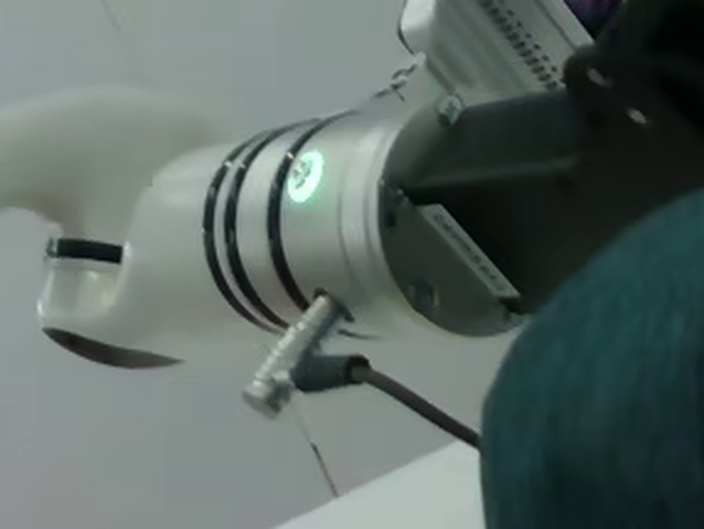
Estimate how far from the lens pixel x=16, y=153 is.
~40.5 cm
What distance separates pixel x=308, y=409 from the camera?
~150.3 cm
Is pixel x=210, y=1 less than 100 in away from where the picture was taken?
yes
